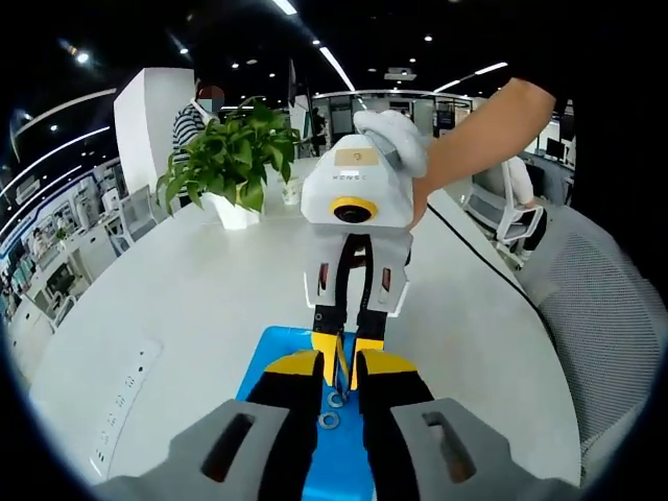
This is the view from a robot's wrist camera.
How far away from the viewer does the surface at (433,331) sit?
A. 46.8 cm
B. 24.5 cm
B
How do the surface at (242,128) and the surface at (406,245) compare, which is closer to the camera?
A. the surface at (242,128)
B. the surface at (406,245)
B
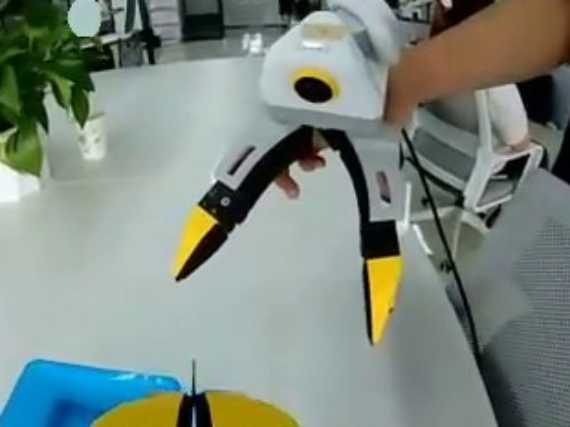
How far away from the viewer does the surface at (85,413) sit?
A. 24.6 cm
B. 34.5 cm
A
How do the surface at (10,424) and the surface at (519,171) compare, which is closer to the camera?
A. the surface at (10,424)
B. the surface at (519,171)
A
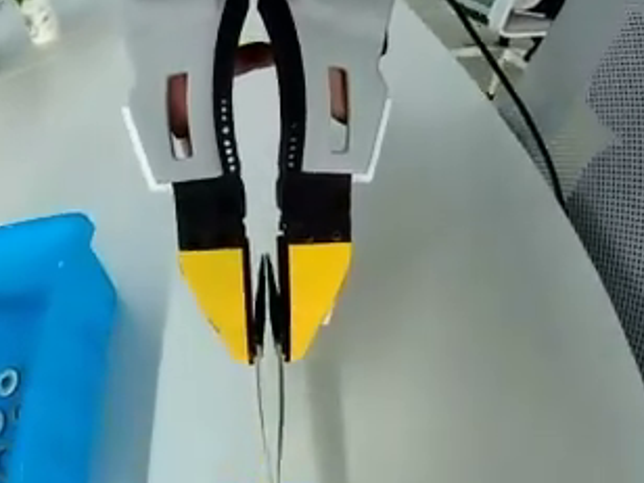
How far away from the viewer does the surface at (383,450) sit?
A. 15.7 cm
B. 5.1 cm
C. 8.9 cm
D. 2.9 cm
A
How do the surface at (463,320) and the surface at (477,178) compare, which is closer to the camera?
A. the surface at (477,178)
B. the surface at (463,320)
B
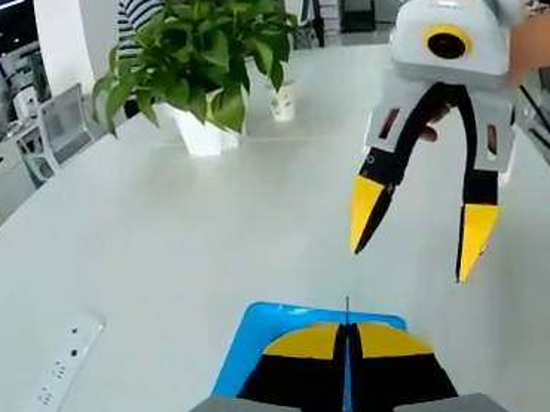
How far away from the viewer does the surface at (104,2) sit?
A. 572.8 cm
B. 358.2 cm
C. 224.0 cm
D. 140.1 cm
C
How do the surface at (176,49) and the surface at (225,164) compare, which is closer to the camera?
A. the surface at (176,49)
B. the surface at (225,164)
A
